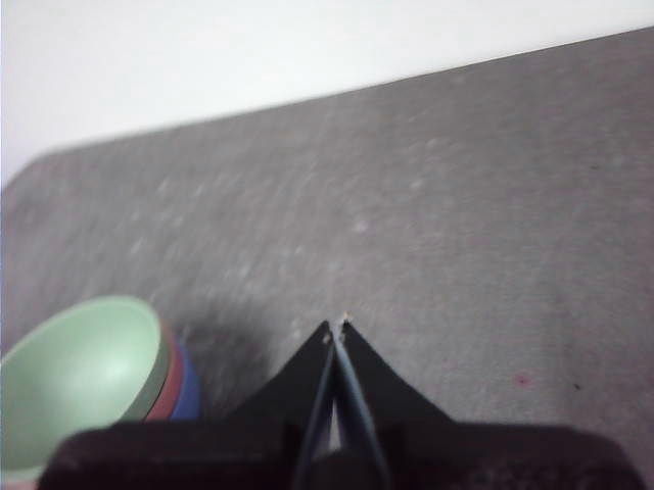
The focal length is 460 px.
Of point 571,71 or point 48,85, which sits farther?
point 48,85

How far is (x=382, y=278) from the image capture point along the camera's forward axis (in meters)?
0.462

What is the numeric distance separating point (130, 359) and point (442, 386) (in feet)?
0.900

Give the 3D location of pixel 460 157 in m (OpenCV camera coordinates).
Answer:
(0.151, -0.104, 0.557)

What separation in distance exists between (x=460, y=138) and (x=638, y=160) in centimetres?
19.5

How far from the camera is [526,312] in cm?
38.8

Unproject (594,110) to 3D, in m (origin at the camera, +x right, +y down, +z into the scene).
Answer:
(0.303, -0.156, 0.542)

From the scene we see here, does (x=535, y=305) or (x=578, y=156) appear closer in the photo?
(x=535, y=305)

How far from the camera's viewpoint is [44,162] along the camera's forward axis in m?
0.945

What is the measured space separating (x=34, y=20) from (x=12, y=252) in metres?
0.396

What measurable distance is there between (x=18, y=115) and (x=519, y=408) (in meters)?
1.040

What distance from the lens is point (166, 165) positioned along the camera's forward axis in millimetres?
773

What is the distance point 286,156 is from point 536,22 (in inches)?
16.00

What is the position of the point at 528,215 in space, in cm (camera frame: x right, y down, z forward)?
(19.3, -2.8, 46.1)

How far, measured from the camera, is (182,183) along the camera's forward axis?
28.10 inches

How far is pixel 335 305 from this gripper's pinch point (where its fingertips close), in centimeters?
32.4

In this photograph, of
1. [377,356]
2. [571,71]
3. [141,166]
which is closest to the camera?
[377,356]

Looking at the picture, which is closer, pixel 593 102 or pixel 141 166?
pixel 593 102

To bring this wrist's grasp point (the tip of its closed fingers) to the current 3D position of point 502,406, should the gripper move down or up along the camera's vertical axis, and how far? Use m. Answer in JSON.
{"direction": "down", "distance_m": 0.095}

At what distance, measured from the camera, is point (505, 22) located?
2.192 ft

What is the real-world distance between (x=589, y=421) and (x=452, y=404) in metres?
0.092

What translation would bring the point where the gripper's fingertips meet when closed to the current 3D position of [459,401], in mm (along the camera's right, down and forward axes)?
(95, 96, 221)

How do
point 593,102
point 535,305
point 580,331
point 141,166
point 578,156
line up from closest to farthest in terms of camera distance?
point 580,331 < point 535,305 < point 578,156 < point 593,102 < point 141,166

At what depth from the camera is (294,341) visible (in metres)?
0.441

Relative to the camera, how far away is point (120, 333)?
40.4cm

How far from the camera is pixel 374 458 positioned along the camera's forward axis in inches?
3.05

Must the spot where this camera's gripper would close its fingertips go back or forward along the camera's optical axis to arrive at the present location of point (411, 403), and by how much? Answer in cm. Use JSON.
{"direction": "back", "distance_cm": 4.8}
